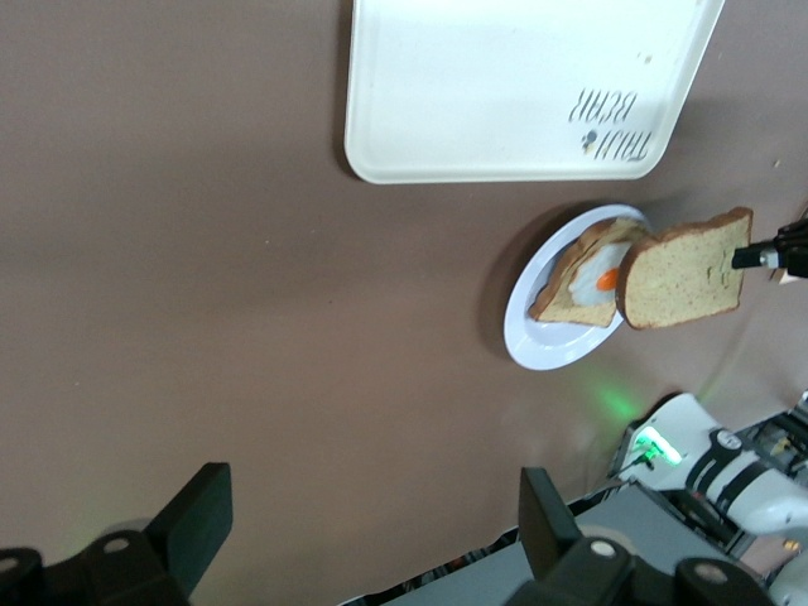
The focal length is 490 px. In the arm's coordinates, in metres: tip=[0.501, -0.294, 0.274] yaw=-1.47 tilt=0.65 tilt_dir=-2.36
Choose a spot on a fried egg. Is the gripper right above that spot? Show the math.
Fried egg: at (585, 275)
Going straight down, the gripper lands at: (232, 212)
Offset right in the image ≈ 0.343 m
Offset up in the image ≈ -0.125 m
Image right, in the arm's axes = (cos(yaw), sin(yaw)) = (cos(-1.47), sin(-1.47)) = (0.101, -0.995)
Image up, in the arm's axes = (-sin(yaw), cos(yaw)) = (0.995, 0.101)
Move = offset right · image right + offset up · image up = 0.343 · (0.101, -0.995) + (-0.125) · (0.995, 0.101) = (-0.090, -0.354) m
Goal = tip + move = (0.501, -0.294) + (-0.090, -0.354) = (0.411, -0.648) m
Length of the move = √((-0.090)² + (-0.354)²) = 0.365 m
Lined up (within 0.02 m)? 0.365 ≥ 0.02, so no
